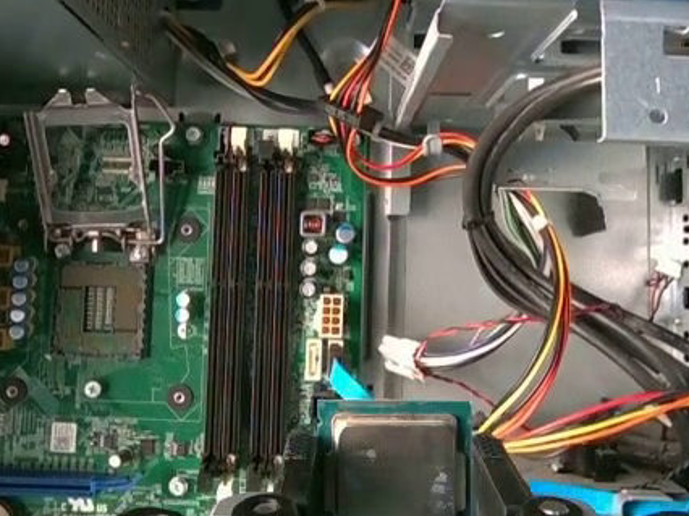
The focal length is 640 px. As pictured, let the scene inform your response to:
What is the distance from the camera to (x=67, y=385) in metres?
0.288

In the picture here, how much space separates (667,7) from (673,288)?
18.9 cm

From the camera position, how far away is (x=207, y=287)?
0.289m

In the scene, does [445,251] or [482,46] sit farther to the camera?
[445,251]

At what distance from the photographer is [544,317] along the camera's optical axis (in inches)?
10.03

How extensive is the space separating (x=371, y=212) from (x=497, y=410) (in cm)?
11.0

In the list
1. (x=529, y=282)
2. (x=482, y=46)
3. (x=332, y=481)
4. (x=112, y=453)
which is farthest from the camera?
(x=112, y=453)

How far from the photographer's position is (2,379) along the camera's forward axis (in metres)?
0.288

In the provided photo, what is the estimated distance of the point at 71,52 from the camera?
222 millimetres

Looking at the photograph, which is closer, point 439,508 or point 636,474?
point 439,508

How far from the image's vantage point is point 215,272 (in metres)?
0.284

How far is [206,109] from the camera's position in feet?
0.983

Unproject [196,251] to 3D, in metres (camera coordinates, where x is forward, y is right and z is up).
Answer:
(0.290, -0.067, 0.003)

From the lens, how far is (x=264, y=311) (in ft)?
0.935

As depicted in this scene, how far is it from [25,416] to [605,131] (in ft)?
0.874

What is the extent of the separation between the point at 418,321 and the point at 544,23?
171 millimetres

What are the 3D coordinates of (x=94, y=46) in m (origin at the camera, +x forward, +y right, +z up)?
(0.213, -0.085, 0.072)

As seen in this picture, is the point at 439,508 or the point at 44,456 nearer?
the point at 439,508

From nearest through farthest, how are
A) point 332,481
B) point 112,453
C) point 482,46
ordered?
point 332,481 → point 482,46 → point 112,453

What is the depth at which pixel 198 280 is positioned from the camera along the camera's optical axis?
11.40 inches

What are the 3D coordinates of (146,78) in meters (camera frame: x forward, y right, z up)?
(0.258, -0.081, 0.074)

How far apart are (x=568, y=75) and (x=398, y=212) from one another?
116 millimetres

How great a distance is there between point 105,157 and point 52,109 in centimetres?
3.4
